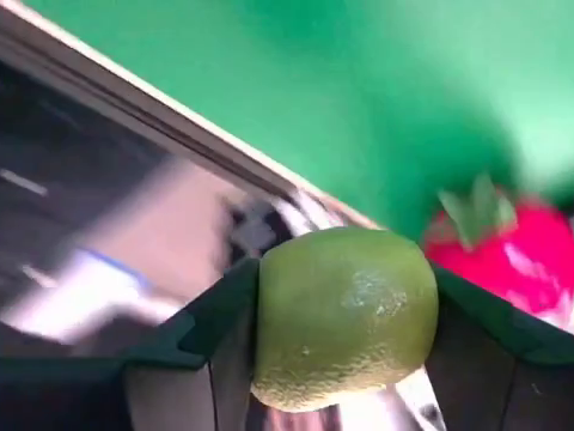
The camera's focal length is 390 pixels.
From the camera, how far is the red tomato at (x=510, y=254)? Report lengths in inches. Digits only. 6.6
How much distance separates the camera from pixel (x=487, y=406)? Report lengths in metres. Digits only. 0.066
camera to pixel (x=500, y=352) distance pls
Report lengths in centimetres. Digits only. 6.1
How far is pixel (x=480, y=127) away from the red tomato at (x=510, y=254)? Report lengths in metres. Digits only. 0.059
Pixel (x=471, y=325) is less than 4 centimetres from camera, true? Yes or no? No
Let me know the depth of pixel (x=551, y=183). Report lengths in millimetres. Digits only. 196
